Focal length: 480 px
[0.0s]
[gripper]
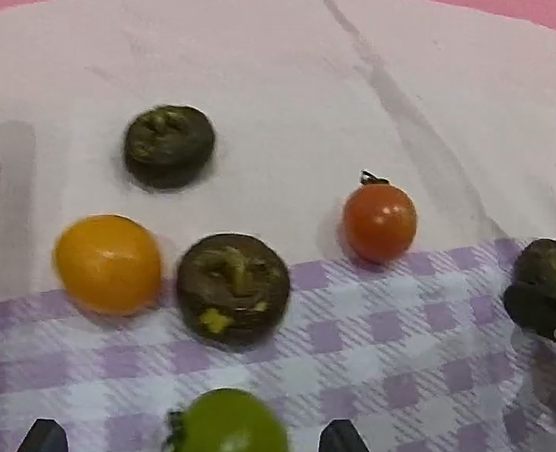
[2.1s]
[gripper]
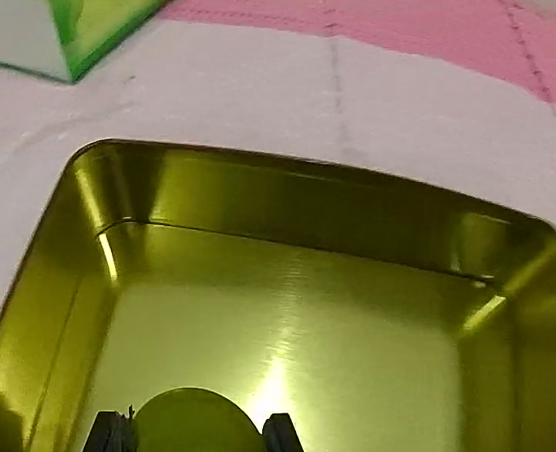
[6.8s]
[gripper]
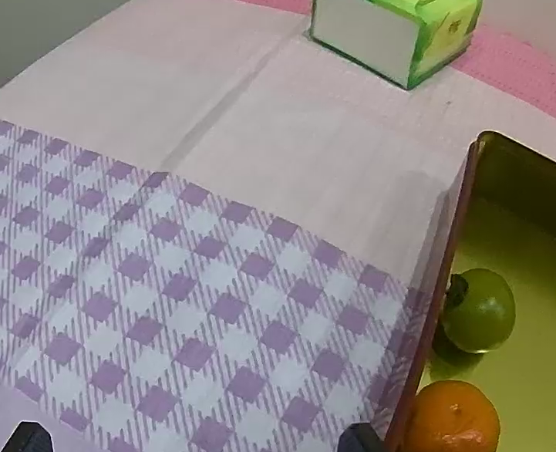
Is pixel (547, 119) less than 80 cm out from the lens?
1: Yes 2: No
1
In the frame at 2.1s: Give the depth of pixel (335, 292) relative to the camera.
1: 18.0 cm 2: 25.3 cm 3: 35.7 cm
1
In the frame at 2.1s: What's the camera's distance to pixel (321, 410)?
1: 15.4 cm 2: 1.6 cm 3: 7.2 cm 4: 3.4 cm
1
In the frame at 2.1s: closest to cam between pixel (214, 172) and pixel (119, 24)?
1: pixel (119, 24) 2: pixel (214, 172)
2
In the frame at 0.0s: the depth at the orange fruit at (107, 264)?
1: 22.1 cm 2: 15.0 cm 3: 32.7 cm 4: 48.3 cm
2
